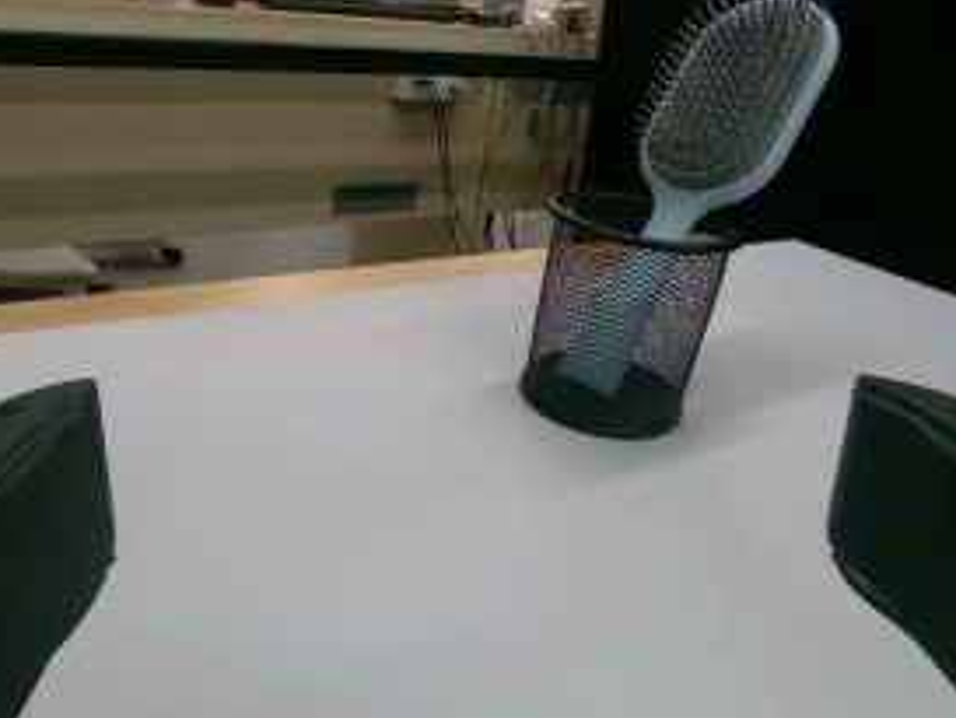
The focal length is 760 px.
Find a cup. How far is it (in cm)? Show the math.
Location: (628, 285)
Edges: (542, 293), (703, 341)
Span in pixels = √((703 − 542)² + (341 − 293)²) = 168 px
Real span ≈ 7.7 cm
Distance = focal length × real span / span in pixels = 760 × 7.7 / 168 = 34.8 cm
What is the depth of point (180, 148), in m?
1.438
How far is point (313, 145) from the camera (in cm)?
156.3
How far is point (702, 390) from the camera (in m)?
0.415
